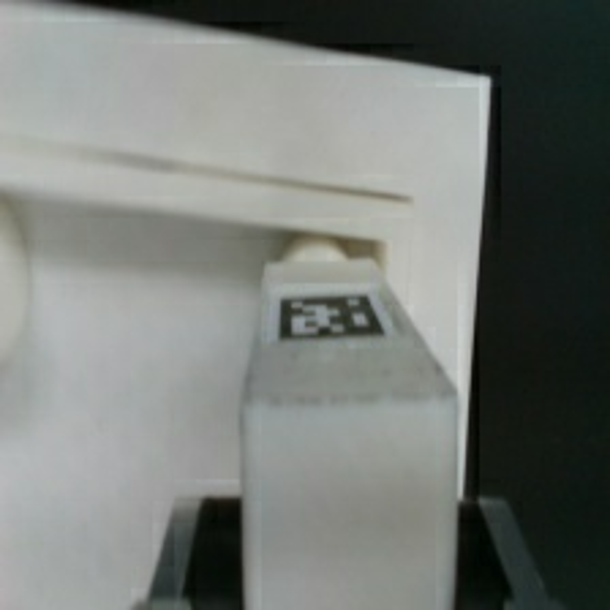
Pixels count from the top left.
What's the z-distance of the held leg at x=341, y=409 from the camera?
=> Approximately 6.1 cm.
the depth at the surface at x=137, y=309?
=> The surface at x=137, y=309 sits about 14.9 cm away.
Between the surface at x=34, y=366 and the held leg at x=341, y=409, how far is it?
=> 13.3 cm or so.
How far does the camera sit from the surface at x=34, y=366?
=> 14.9 cm from the camera.
